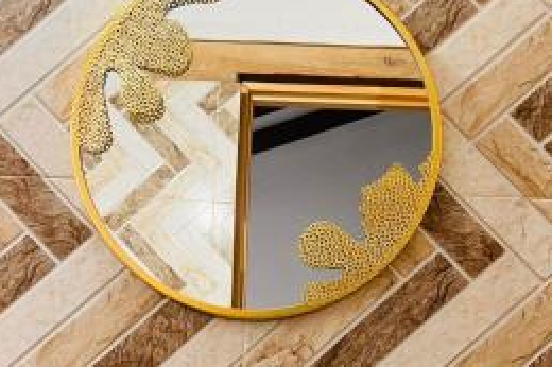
From the lens, the round mirror is about 1.63 meters away.
The distance of the gold mirror frame at column 419, row 189 from the round mirror at column 255, row 136 is about 0.19 meters.
The surface at column 446, row 331 appears at a camera distance of 1.62 meters.
From where the picture was taken, the gold mirror frame at column 419, row 189 is about 1.63 meters away.
